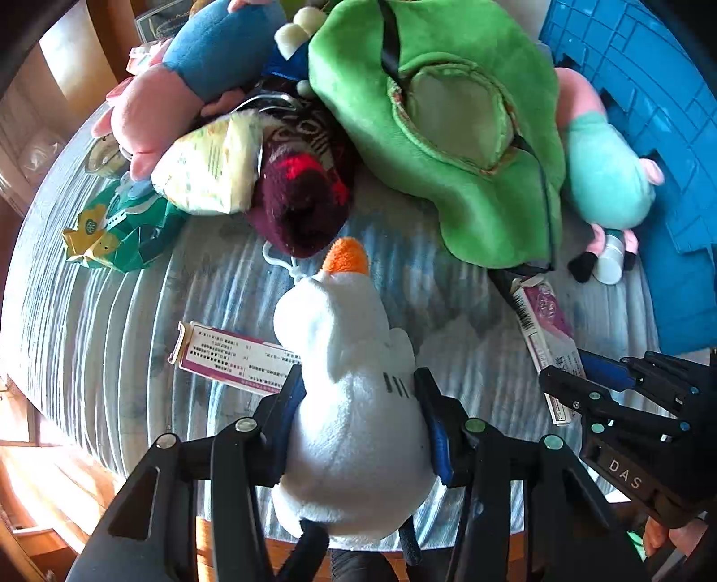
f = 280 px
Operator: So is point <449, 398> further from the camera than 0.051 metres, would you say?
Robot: yes
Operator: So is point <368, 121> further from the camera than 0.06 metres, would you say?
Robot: yes
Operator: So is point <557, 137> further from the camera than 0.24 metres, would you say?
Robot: no
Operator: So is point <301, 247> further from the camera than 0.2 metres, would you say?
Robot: no
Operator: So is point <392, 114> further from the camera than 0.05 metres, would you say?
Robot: yes
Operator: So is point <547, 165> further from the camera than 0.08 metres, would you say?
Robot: yes
